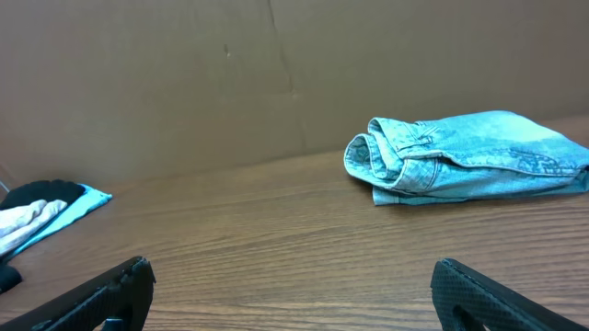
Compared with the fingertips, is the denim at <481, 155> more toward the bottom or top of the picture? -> top
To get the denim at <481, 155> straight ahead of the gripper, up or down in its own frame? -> down
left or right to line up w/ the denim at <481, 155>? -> right
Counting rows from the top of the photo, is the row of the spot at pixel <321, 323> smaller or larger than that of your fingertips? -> larger
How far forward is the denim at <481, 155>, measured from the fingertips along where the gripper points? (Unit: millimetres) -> about 273 millimetres
